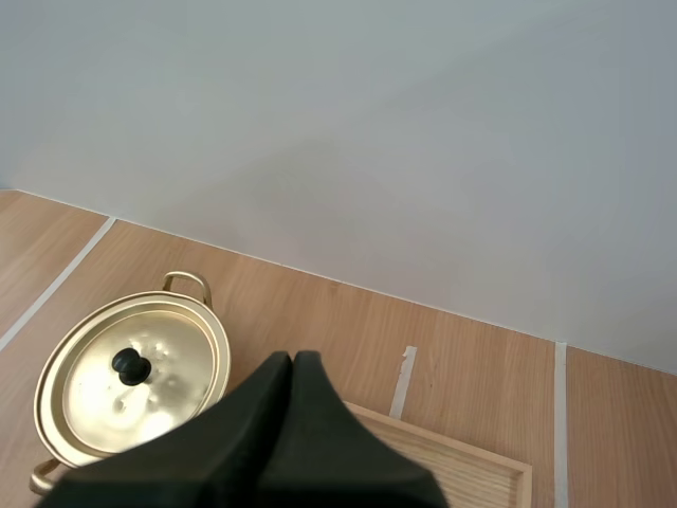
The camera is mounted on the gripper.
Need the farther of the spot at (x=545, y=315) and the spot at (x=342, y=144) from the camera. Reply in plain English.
Of the two, the spot at (x=545, y=315) and the spot at (x=342, y=144), the farther is the spot at (x=545, y=315).
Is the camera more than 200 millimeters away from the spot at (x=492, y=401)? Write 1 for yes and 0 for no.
1
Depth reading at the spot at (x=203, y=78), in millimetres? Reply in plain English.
The distance between the lens and the spot at (x=203, y=78) is 348 millimeters.
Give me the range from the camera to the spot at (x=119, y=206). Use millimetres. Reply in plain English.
Seen from the camera, the spot at (x=119, y=206) lies at a depth of 563 millimeters.
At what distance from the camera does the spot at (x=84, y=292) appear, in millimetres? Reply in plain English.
The distance from the camera to the spot at (x=84, y=292) comes out to 512 millimeters.
